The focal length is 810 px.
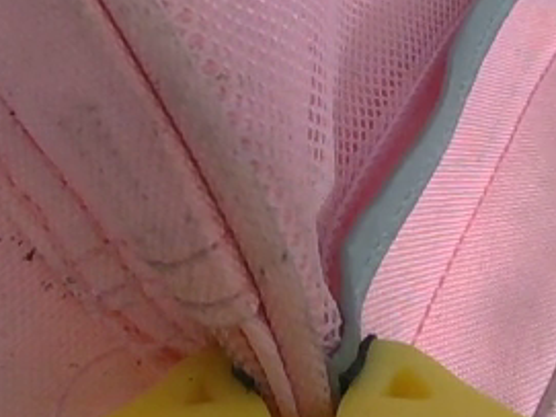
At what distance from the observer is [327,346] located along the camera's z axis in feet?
0.29

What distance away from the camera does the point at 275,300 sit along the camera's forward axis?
85mm

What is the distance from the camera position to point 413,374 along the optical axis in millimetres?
84

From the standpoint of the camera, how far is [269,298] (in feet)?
0.28

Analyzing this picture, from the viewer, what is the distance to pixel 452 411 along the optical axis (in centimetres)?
7.7

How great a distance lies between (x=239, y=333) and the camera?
8.6cm
